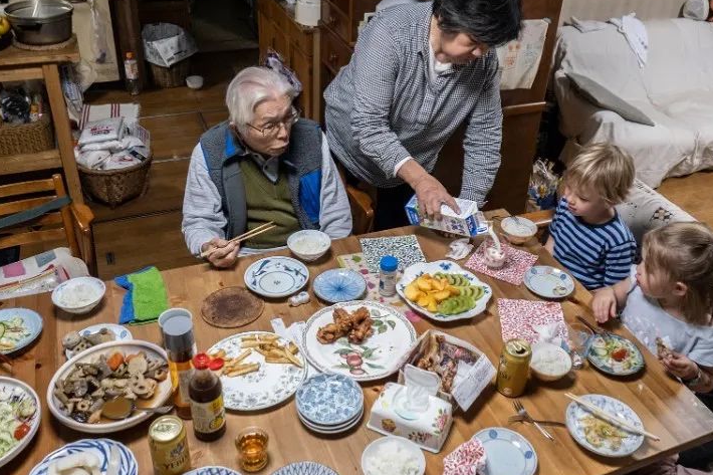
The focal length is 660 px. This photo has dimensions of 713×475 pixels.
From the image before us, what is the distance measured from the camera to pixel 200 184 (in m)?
2.15

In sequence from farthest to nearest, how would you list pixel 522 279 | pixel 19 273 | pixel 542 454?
pixel 19 273 > pixel 522 279 > pixel 542 454

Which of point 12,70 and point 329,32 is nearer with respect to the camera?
point 12,70

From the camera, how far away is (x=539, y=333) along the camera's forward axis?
1.71m

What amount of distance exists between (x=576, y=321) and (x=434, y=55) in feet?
3.18

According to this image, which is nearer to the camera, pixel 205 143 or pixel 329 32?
pixel 205 143

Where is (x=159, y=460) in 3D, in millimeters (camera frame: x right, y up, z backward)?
(-389, -440, -1306)

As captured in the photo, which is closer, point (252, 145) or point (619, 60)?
point (252, 145)

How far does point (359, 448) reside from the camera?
56.4 inches

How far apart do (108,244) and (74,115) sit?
1.04 meters

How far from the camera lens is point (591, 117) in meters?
4.07

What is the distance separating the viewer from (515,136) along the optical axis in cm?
312

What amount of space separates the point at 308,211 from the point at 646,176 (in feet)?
9.00

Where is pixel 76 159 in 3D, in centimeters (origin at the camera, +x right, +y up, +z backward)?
(-156, 44, -369)

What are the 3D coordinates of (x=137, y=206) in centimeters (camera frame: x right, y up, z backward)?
(-127, 18, -383)

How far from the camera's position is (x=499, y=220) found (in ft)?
7.34

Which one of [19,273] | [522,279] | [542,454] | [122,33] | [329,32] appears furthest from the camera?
[122,33]

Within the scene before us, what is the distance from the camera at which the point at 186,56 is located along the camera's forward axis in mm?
5235

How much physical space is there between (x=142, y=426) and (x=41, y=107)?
2661mm

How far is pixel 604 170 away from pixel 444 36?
67 cm

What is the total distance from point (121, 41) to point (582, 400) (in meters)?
4.54

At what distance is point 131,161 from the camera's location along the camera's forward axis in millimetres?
3747

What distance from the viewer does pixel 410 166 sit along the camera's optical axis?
2.15m
